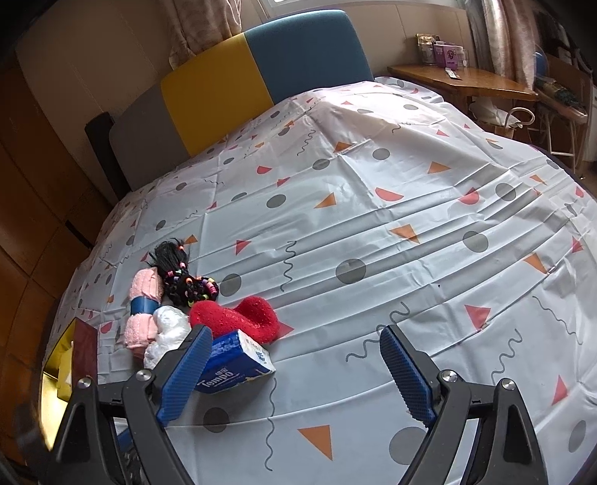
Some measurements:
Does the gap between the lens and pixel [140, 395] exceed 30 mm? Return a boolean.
True
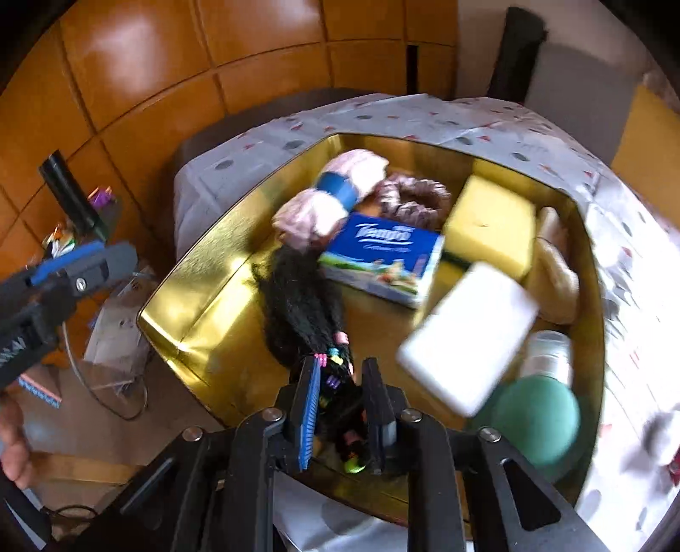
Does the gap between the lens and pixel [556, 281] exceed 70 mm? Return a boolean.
True
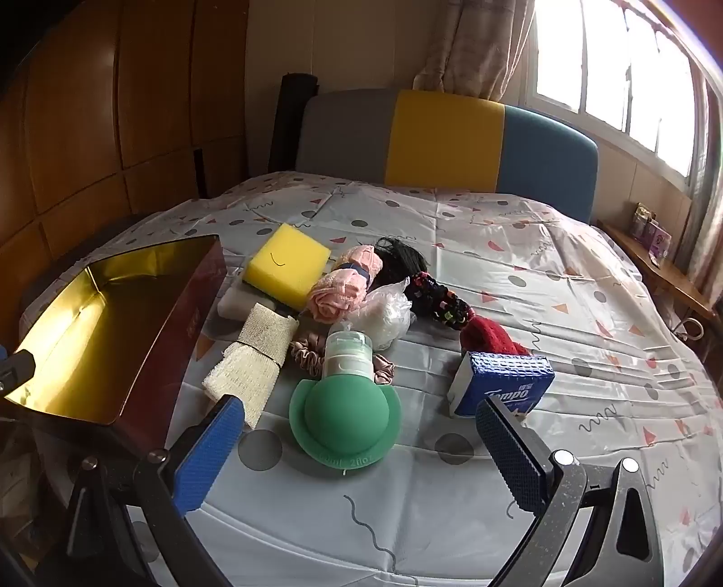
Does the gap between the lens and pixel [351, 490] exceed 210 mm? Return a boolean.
False
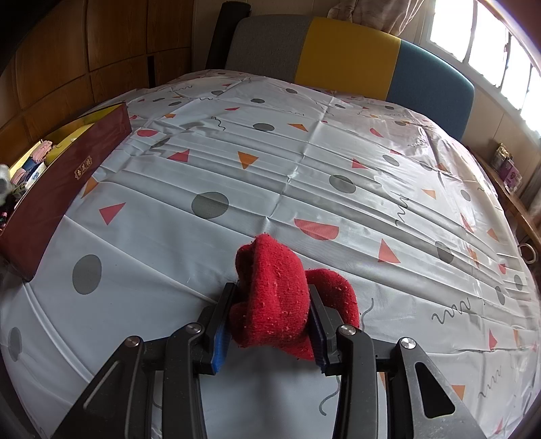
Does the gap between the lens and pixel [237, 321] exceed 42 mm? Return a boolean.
True
